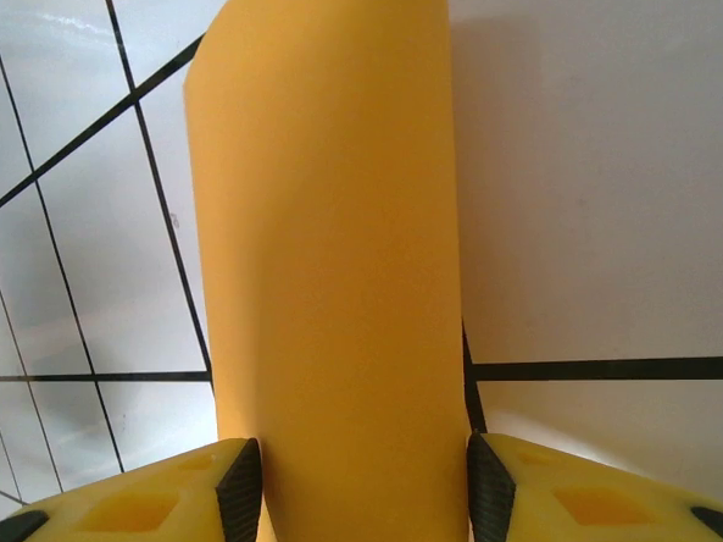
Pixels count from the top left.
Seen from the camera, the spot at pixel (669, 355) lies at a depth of 3in.
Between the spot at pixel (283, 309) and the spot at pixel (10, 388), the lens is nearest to the spot at pixel (283, 309).
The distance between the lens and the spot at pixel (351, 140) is 3in.
